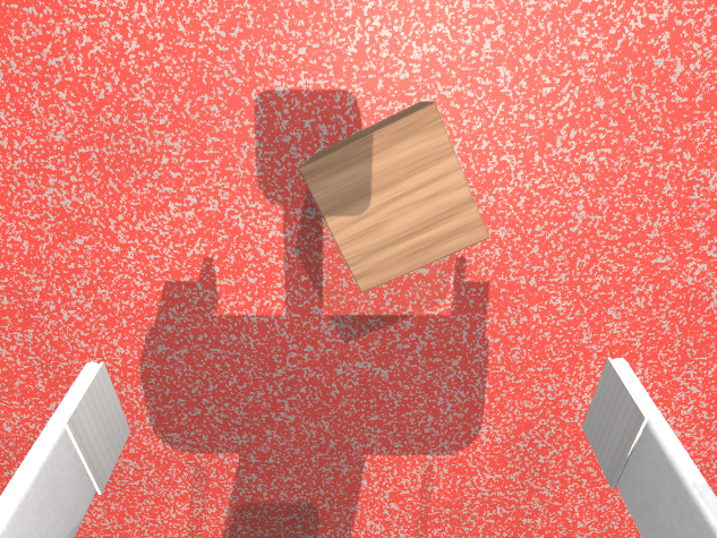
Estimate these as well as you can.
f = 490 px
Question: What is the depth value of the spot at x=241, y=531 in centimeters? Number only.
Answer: 29.1

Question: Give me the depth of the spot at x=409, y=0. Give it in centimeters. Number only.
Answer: 19.6

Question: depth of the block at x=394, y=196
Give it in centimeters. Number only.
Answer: 17.1

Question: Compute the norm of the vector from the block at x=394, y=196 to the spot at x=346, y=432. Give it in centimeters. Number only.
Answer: 14.9

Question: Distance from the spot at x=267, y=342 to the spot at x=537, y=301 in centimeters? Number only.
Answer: 13.5

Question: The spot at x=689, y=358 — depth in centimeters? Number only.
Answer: 24.5

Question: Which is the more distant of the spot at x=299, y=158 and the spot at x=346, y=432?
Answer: spot at x=346, y=432

